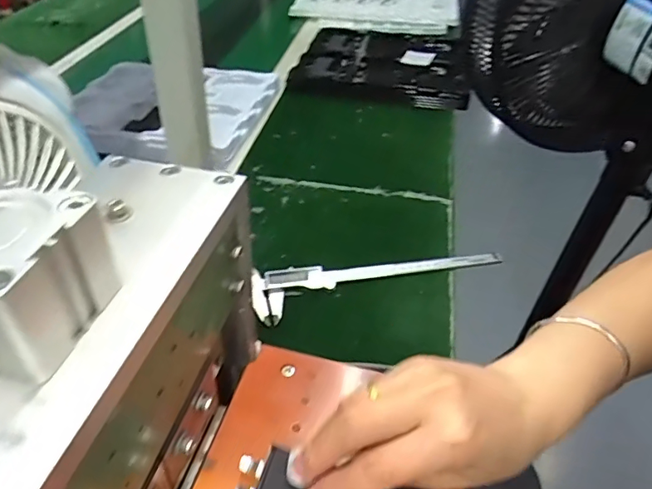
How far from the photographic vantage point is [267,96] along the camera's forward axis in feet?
2.797

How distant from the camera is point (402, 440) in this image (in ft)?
0.766

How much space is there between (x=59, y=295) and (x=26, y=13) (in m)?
1.429

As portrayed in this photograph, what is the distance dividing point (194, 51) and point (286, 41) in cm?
75.4

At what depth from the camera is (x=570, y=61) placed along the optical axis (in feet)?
2.052

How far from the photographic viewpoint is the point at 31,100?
40.1cm

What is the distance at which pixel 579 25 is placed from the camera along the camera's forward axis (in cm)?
62.4

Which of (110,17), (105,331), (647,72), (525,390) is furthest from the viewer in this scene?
(110,17)

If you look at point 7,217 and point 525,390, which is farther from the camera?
point 525,390

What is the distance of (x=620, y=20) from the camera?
1.854 ft

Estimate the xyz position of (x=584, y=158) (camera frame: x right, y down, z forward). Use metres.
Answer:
(0.334, -0.109, 0.712)

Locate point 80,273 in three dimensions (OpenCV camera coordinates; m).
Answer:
(-0.085, 0.010, 0.168)

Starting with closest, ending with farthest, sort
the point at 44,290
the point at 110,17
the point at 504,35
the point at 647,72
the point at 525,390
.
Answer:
the point at 44,290 → the point at 525,390 → the point at 647,72 → the point at 504,35 → the point at 110,17

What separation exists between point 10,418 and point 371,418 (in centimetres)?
15.4

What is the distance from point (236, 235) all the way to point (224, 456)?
0.126 meters

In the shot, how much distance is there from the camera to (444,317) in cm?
52.9

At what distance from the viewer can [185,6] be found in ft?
1.602

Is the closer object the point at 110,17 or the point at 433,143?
the point at 433,143

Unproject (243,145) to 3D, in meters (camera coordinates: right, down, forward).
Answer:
(-0.121, -0.143, 0.743)

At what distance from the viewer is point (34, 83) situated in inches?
16.01

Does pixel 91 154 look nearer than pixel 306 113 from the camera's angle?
Yes

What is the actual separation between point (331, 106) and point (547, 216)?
1.257ft

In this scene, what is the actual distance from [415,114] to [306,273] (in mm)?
474
